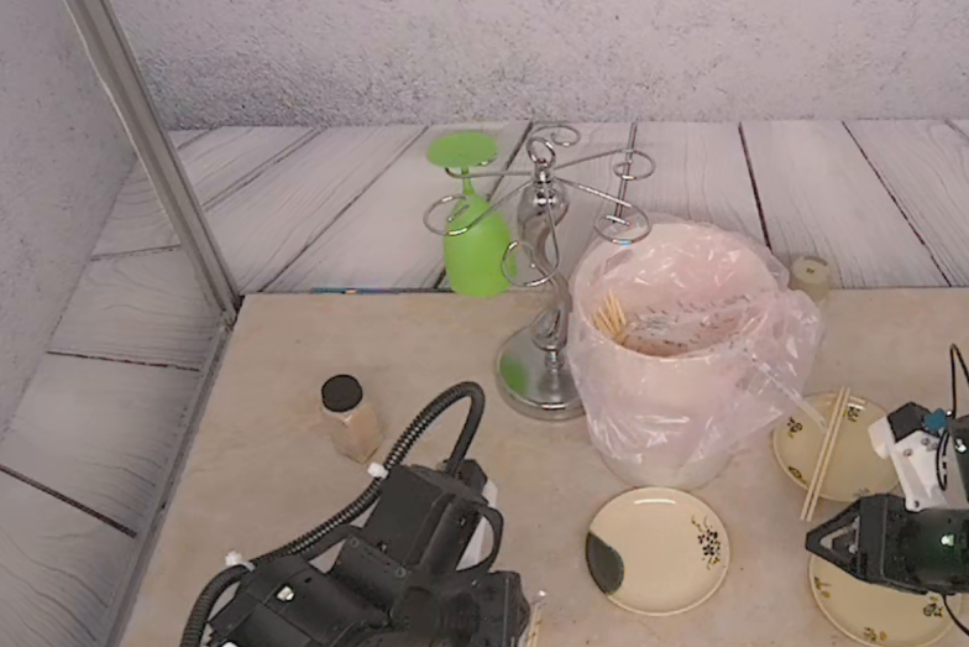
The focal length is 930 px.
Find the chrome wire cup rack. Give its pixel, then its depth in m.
(551, 173), 0.925 m
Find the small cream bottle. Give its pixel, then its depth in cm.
(813, 272), 111.1 cm
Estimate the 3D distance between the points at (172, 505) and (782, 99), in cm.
83.7
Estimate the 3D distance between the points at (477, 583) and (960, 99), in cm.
77.9
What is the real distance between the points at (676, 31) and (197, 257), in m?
0.665
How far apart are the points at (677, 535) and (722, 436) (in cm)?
16.5
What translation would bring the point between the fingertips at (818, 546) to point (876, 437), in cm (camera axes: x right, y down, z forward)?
4.2, -9.6, -2.8
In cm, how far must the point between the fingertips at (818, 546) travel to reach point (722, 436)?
13.9
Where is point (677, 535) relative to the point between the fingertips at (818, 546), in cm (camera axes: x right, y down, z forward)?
-10.9, 2.6, 19.2
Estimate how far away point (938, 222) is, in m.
1.192
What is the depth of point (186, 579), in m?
0.975
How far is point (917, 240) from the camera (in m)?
1.213
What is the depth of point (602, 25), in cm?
99.2
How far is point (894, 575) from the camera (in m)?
0.701
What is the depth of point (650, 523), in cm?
100.8
